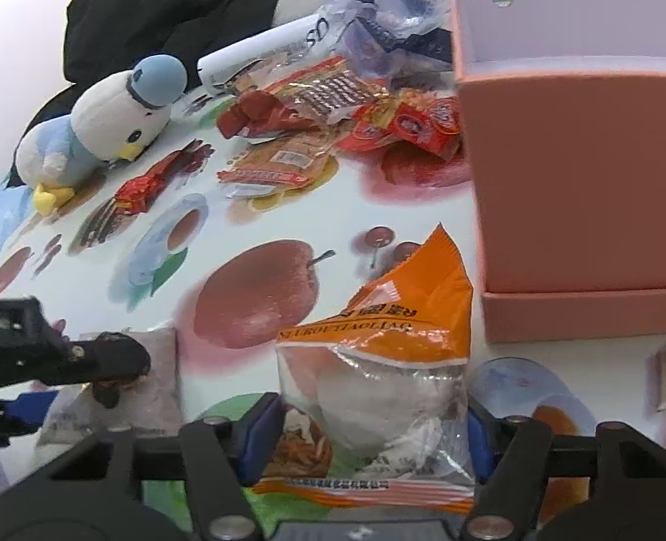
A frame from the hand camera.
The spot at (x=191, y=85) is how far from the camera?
61.8 cm.

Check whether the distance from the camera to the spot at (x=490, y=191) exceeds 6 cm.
Yes.

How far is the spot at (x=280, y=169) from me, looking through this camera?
34.2 cm.

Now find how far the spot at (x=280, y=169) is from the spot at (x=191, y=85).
38.9 cm.

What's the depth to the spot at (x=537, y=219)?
13.0 cm.

